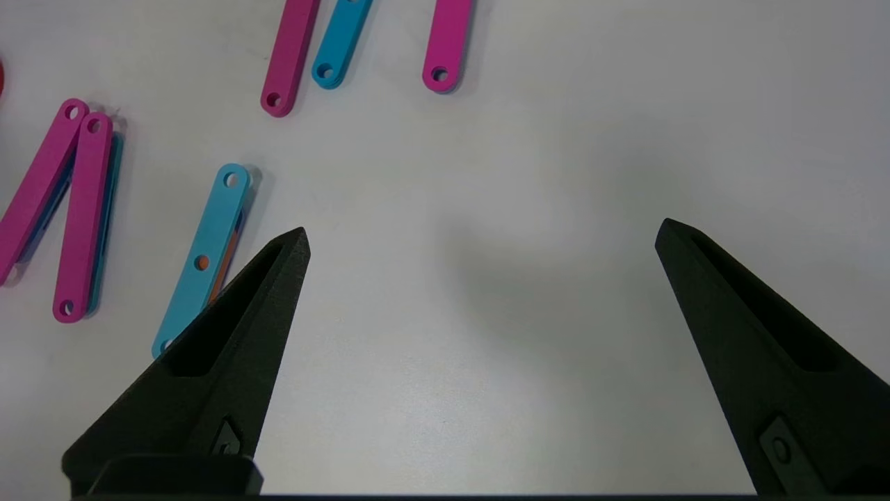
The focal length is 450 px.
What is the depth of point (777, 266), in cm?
22.2
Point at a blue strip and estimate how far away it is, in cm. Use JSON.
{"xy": [224, 207], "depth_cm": 25.7}
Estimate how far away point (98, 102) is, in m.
0.295
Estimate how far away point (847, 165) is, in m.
0.225
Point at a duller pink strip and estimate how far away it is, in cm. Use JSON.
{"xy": [455, 25], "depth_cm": 25.2}
